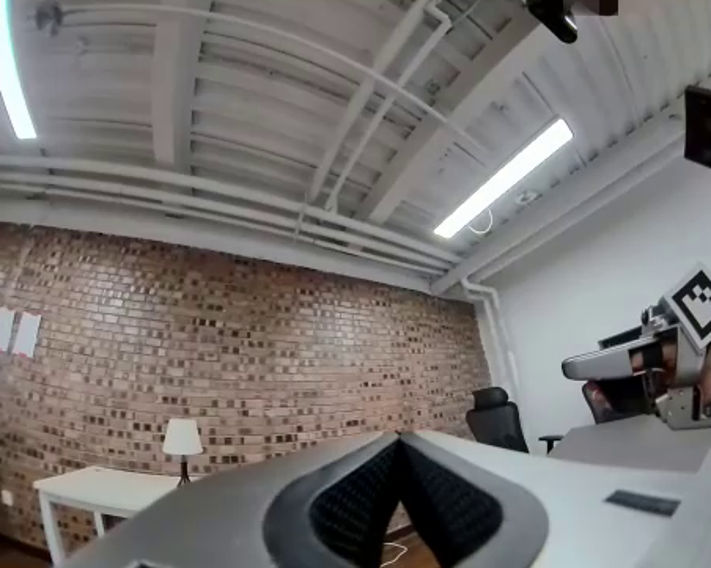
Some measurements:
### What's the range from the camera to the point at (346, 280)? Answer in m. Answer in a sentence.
Along the camera's viewing axis, the point at (346, 280) is 2.24m out.

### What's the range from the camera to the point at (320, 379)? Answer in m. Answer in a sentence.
The depth of the point at (320, 379) is 1.68m.

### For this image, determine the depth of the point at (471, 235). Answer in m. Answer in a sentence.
The point at (471, 235) lies at roughly 2.62m from the camera.

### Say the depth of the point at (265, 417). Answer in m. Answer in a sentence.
The point at (265, 417) is at a depth of 1.39m.

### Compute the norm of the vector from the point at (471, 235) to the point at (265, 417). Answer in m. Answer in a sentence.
Measured point to point, the point at (471, 235) and the point at (265, 417) are 2.77m apart.

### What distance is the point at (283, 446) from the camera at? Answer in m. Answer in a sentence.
Relative to the camera, the point at (283, 446) sits at a depth of 1.34m.

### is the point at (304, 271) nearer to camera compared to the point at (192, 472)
no

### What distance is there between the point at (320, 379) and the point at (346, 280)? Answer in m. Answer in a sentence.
Between the point at (320, 379) and the point at (346, 280), the distance is 0.95m.

